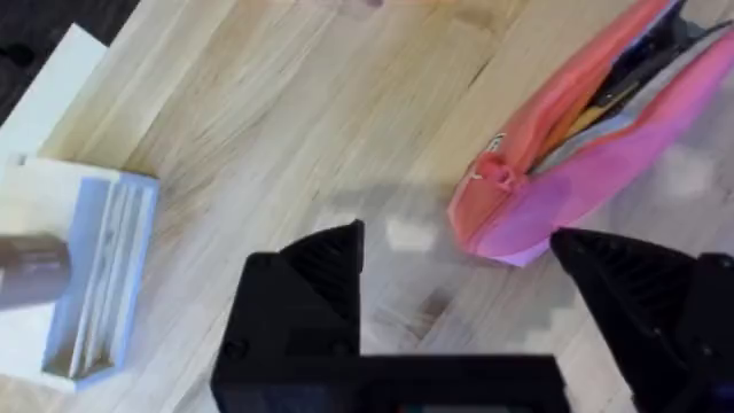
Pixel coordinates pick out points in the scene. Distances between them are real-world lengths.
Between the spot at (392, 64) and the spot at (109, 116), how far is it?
About 283 millimeters.

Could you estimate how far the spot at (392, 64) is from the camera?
About 372 millimeters.

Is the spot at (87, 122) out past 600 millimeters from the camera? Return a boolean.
False

